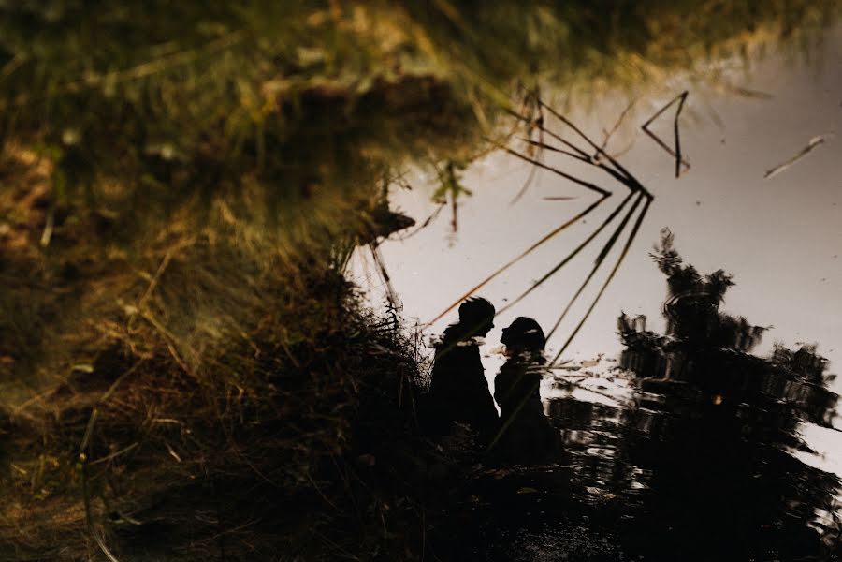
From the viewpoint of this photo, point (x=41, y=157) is 0.82 m away.
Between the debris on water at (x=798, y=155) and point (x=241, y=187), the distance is 1.02 m.
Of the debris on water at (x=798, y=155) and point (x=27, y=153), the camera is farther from the debris on water at (x=798, y=155).
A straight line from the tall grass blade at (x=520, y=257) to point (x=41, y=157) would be 0.77 m long.
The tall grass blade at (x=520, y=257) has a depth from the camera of 1.03 m.
